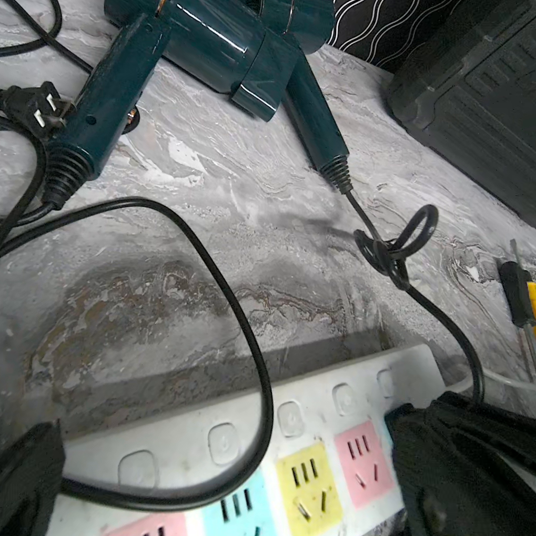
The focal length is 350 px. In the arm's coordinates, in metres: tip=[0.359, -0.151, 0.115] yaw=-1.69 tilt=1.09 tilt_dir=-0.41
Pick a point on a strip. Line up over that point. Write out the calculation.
Strip: at (170, 453)
Where the gripper would land: (148, 453)
Offset right in the image ~ 0.010 m
Offset up in the image ~ 0.000 m
Image right, in the arm's axes = (cos(yaw), sin(yaw)) = (cos(-1.69), sin(-1.69)) = (-0.119, -0.993)
Image up, in the arm's axes = (-sin(yaw), cos(yaw)) = (0.993, -0.119)
Move = offset right * image right + offset up * image up = 0.010 * (-0.119, -0.993) + 0.000 * (0.993, -0.119) = (-0.001, -0.010) m
New position = tip + move = (0.359, -0.151) + (-0.001, -0.010) = (0.358, -0.161) m
Distance to move = sqrt((-0.001)**2 + (-0.010)**2) = 0.010 m
Lined up to begin with (within 0.02 m)? 0.010 < 0.02, so yes
